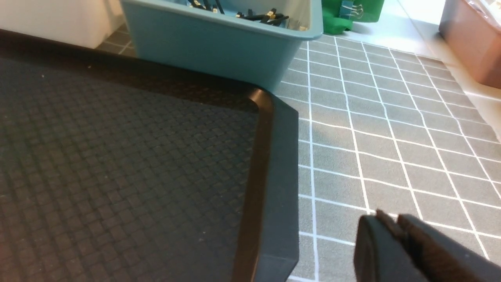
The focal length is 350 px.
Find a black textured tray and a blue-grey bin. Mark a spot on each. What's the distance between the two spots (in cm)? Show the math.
Black textured tray: pixel (148, 147), depth ≈ 30.7 cm
Blue-grey bin: pixel (195, 39), depth ≈ 37.9 cm
Offset across the image ≈ 11.8 cm
Depth offset = 37.9 - 30.7 = 7.2 cm
Distance = sqrt(offset across the image^2 + depth offset^2) = sqrt(11.8^2 + 7.2^2) = 13.8 cm
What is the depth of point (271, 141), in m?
0.30
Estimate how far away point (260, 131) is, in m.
0.35
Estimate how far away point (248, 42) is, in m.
0.37
